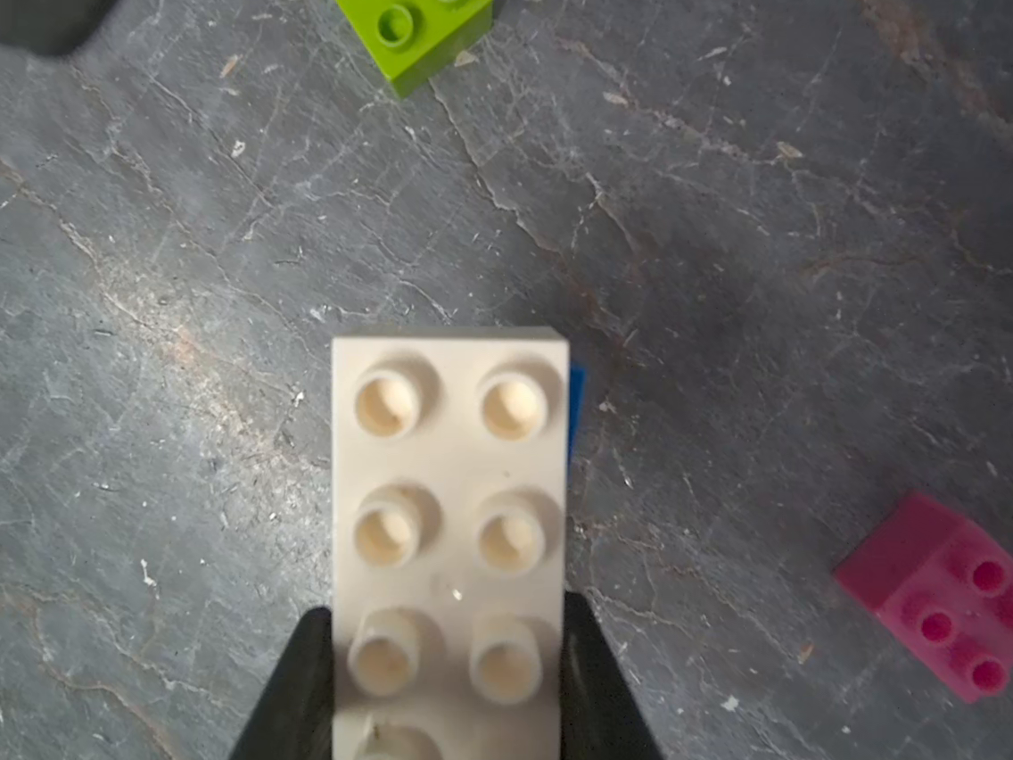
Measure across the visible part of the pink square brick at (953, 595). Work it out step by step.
True span: about 3.1 cm
Edges: (906, 645), (1001, 546)
Span in pixels = sqrt((1001 - 906)^2 + (645 - 546)^2) = 137 px
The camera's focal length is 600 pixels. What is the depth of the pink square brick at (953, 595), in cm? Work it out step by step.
Depth = focal length * true span / span in pixels = 600 * 3.1 / 137 = 13.6 cm
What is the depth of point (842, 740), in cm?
16.9
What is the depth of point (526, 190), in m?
0.165
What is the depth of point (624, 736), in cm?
6.8
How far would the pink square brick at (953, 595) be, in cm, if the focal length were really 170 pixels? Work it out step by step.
Depth = focal length * true span / span in pixels = 170 * 3.1 / 137 = 3.8 cm
